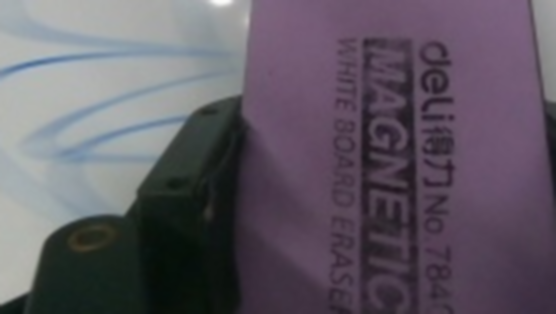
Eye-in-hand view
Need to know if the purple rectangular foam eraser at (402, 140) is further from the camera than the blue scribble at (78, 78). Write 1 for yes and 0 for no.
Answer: 0
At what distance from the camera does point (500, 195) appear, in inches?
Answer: 2.8
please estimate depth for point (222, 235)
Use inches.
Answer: 3.0
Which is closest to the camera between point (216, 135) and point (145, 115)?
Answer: point (216, 135)
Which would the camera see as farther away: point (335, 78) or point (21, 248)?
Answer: point (21, 248)
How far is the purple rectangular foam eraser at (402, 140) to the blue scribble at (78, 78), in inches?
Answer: 3.3
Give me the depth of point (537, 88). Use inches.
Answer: 3.0
